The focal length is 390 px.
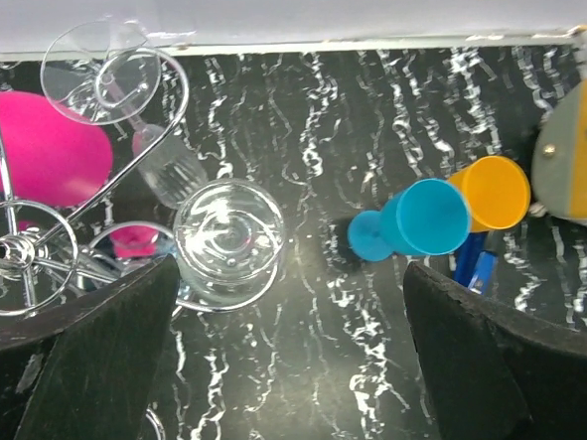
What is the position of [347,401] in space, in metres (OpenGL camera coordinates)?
(0.072, -0.243, -0.519)

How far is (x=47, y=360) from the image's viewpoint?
2.84 inches

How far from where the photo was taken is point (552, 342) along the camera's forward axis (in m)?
0.07

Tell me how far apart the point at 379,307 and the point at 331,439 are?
0.605 feet

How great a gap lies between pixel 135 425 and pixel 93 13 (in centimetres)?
54.8

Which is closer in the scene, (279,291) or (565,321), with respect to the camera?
(279,291)

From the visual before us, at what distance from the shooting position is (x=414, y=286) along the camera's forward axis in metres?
0.13

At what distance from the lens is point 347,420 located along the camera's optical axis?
1.688ft

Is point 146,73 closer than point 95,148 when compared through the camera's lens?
Yes

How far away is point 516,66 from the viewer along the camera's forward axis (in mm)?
679

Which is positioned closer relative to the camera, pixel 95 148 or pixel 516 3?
pixel 95 148

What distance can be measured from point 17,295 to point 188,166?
299 millimetres

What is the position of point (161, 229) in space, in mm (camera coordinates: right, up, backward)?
(-167, -13, -493)

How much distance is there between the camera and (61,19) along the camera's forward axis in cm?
49.5

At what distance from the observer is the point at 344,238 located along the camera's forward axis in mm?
559

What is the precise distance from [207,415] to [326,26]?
0.58 meters

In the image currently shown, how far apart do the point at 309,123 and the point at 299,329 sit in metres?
0.30

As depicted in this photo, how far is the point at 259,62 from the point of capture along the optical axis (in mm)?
585

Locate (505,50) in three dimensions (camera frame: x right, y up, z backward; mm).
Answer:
(375, 301, -680)

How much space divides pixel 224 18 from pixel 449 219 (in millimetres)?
409

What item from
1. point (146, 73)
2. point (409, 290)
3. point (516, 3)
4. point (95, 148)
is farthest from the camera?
point (516, 3)

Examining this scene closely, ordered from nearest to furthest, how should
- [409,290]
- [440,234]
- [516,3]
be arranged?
[409,290] → [440,234] → [516,3]

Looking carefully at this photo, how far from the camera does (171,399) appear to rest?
0.48m
